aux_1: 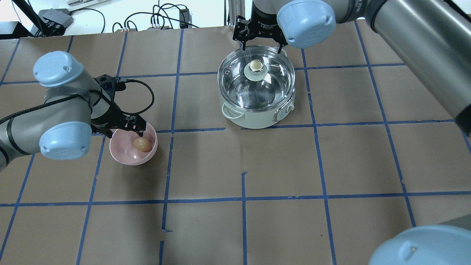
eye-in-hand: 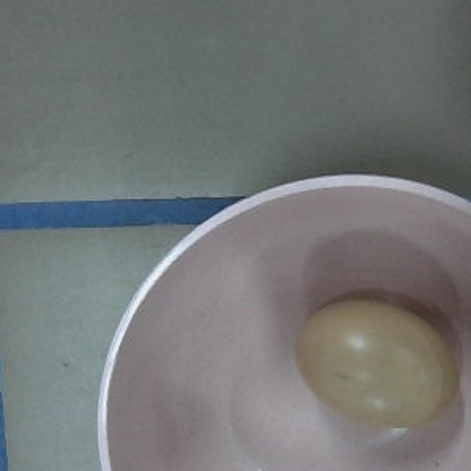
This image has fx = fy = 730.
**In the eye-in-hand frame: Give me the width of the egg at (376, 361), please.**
56 millimeters.

